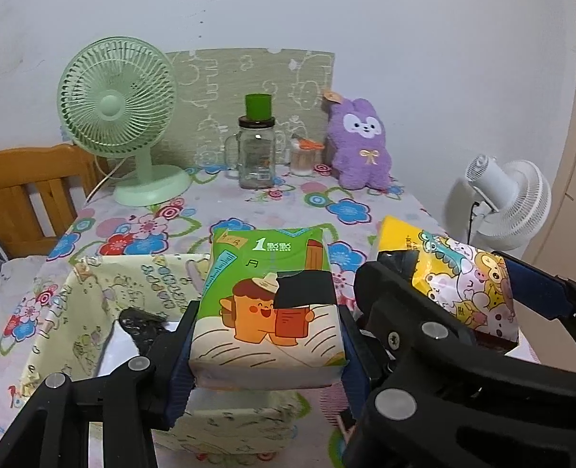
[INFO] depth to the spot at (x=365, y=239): 0.47 metres
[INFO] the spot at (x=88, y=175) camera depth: 0.59 metres
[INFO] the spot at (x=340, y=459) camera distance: 0.19 metres
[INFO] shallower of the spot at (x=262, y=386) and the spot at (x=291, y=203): the spot at (x=262, y=386)
